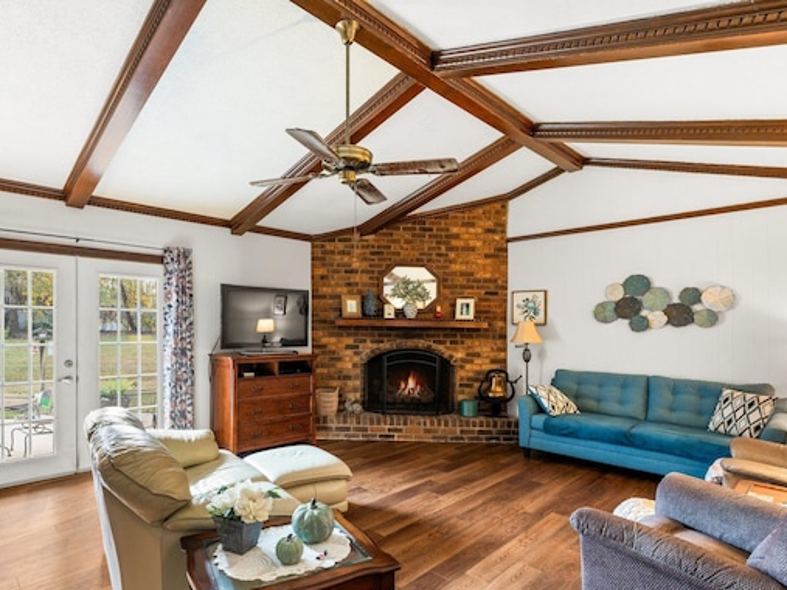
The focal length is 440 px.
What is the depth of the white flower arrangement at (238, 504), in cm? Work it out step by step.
Edges: (193, 498), (272, 507)
Actual size ≈ 28.4 cm
Size in the image = √((272 - 193)² + (507 - 498)²) = 80 px
Distance = focal length · actual size / size in the image = 440 · 28.4 / 80 = 156.2 cm
